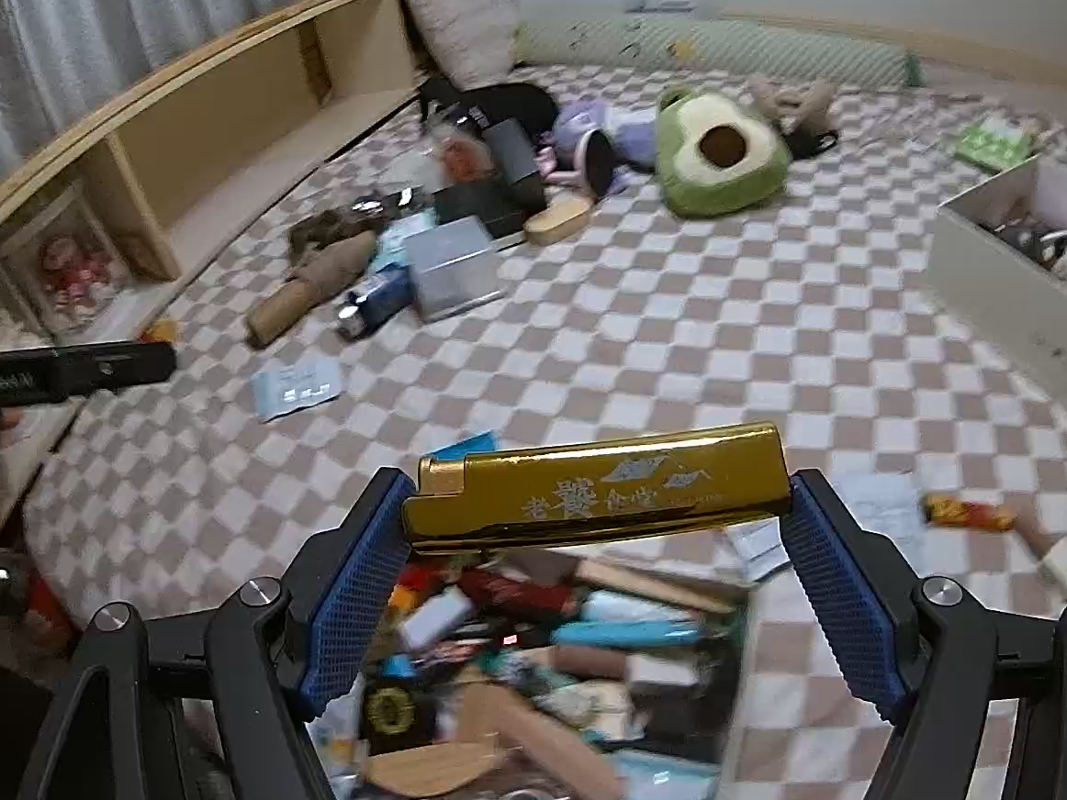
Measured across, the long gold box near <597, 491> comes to 0.02 m.
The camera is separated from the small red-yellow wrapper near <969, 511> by 0.35 m.
